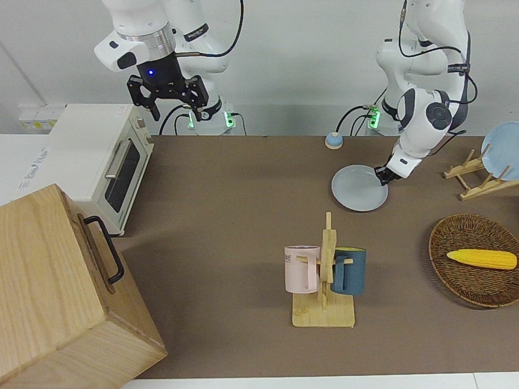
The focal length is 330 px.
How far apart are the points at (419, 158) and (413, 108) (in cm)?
13.6
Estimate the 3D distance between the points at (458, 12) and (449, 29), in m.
0.039
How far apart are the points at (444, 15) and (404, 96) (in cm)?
20.5
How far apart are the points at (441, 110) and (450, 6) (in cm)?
24.7
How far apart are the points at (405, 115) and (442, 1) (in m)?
0.275
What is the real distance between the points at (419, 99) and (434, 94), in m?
0.056
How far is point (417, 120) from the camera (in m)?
0.829
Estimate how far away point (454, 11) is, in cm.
80.7
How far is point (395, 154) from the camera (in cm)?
91.3
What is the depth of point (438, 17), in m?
0.816
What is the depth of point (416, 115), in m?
0.840
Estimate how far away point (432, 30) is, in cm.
84.1
